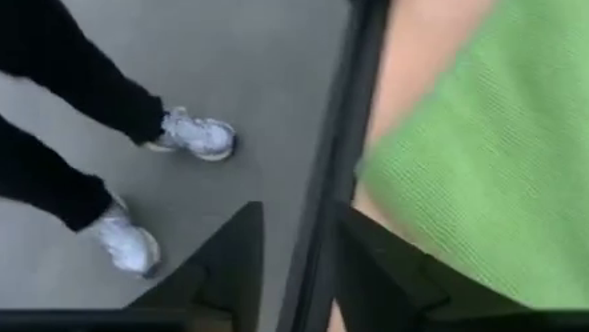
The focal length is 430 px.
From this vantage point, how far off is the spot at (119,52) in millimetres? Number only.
1336
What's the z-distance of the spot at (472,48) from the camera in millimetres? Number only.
192
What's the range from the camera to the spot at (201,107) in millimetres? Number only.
1176
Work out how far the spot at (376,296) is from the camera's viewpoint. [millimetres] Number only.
77
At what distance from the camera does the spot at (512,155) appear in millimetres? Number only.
175
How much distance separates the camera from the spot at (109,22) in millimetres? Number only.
1395
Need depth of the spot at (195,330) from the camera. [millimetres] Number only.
37
